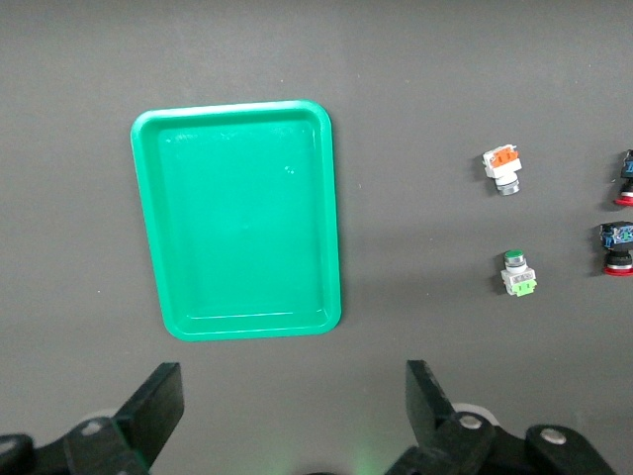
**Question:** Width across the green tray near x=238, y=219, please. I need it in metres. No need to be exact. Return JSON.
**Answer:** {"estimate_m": 0.26}

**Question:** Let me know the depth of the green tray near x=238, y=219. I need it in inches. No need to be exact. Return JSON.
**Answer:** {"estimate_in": 22}

